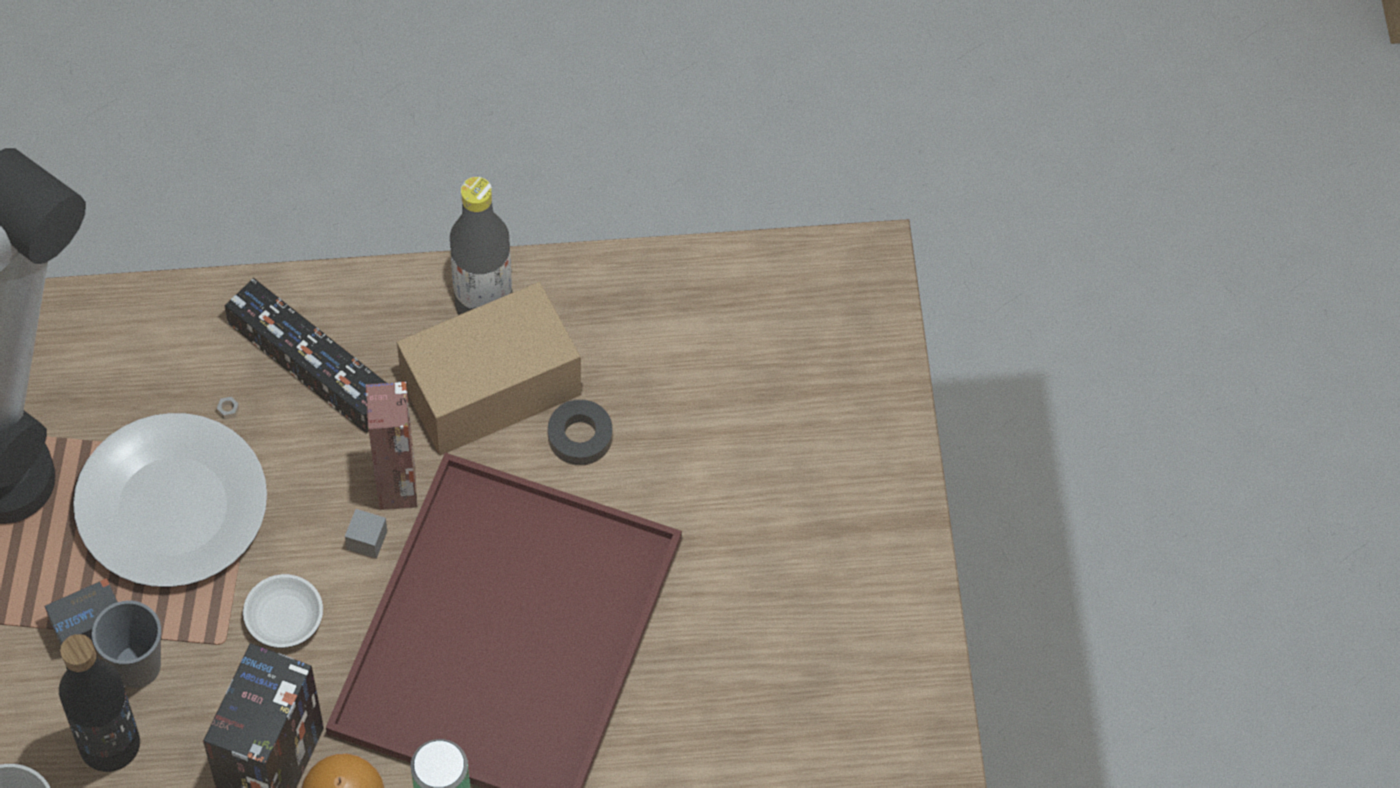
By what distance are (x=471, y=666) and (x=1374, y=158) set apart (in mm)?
1834

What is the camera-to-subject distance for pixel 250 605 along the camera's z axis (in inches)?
136.68

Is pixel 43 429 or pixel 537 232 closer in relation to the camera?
pixel 43 429

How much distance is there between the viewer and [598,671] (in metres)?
3.460

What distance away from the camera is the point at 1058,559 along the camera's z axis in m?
4.487

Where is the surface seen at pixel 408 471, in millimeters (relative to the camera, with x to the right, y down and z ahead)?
(-287, 76, 3465)

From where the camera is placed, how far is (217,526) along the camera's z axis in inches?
138.53

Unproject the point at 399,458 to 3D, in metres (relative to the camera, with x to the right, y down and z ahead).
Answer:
(-0.293, 0.063, 3.438)

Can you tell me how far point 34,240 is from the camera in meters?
3.194

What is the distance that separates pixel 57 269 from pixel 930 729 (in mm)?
1688

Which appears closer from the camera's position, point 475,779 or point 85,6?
point 475,779

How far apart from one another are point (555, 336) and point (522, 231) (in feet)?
3.836

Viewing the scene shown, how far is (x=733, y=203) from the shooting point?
471.8 centimetres

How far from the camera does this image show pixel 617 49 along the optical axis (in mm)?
4826

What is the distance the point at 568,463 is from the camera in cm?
356.6

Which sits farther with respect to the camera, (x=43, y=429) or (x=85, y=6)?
(x=85, y=6)

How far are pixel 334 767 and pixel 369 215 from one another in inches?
58.61
